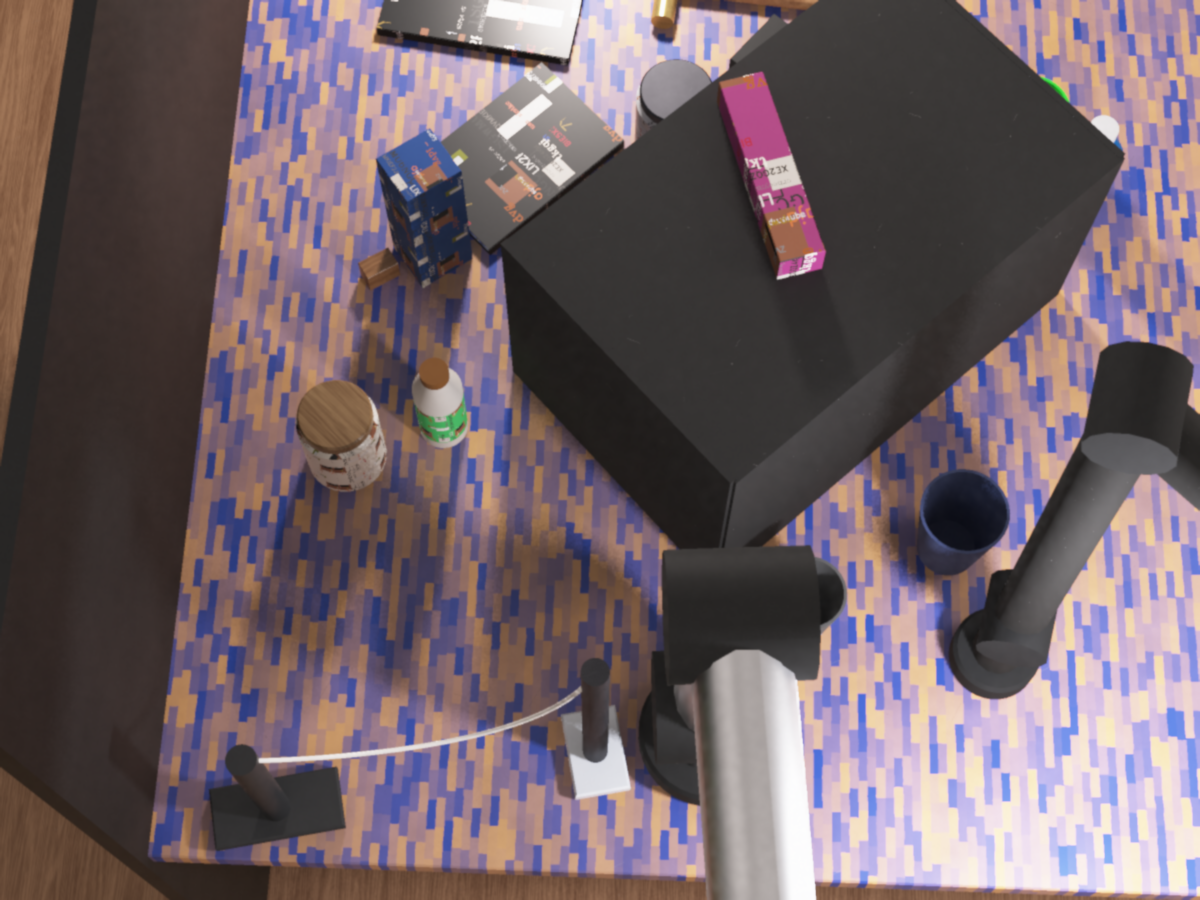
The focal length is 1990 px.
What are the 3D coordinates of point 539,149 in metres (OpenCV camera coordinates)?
(-0.068, -0.337, 2.235)

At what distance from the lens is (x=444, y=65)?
2.291 m

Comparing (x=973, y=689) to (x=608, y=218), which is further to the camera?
(x=973, y=689)

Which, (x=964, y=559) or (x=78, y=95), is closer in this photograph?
(x=78, y=95)

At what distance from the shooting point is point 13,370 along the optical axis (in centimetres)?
293.6

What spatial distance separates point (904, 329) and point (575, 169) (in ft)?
1.746

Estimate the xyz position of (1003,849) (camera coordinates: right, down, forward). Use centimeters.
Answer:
(39.8, 39.4, 196.3)

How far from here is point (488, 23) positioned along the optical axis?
90.34 inches

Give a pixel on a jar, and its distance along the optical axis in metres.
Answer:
[341,435], 1.995 metres

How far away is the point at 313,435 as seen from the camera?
1.995m

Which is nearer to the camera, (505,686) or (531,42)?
(505,686)

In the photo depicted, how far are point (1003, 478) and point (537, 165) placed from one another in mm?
618

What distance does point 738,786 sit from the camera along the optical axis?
4.957 feet

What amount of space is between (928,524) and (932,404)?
0.141 metres

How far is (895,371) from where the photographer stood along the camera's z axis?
190.0 cm

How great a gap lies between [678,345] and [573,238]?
14.7 cm

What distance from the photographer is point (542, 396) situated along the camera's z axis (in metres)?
2.119

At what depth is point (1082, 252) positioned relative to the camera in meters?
2.204
